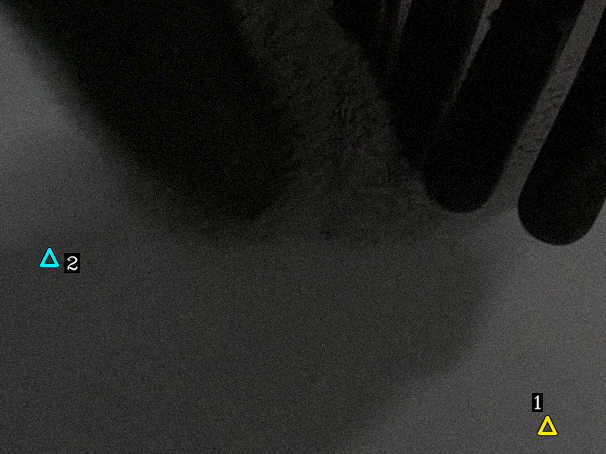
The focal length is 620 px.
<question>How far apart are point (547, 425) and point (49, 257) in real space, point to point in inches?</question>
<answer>6.4</answer>
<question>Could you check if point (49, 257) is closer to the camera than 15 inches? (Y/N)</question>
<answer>Y.</answer>
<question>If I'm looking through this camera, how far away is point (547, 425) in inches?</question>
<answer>7.8</answer>
